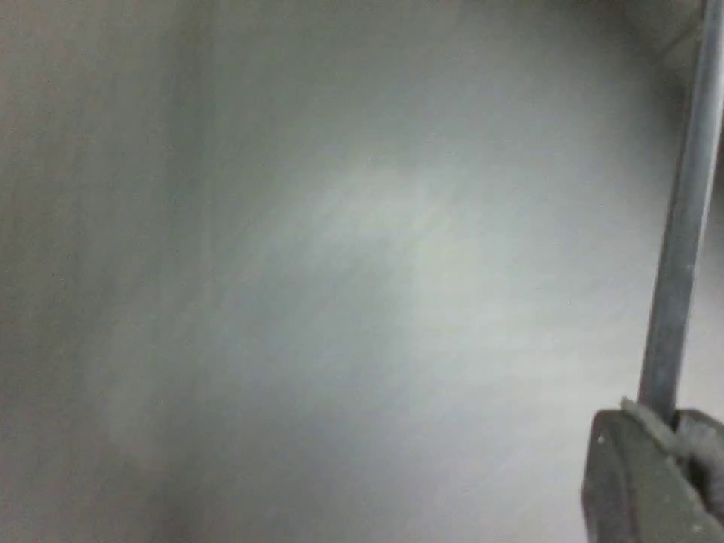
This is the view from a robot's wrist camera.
Input: From the camera, how far is the spot at (416,126)?
Output: 26 centimetres
Input: does the spot at (624,124) exceed 20 centimetres in distance from the camera
Write 1 for yes and 0 for no.
Output: 1
Input: please estimate depth for the spot at (5,459)
Output: 25 centimetres
Input: Say the depth of the spot at (142,291).
Output: 25 centimetres
Input: How much distance separates the camera from the spot at (374,413)?
Output: 26 centimetres
Input: Is the spot at (559,28) in excess of 10 centimetres from the lens? Write 1 for yes and 0 for no.
Output: 1
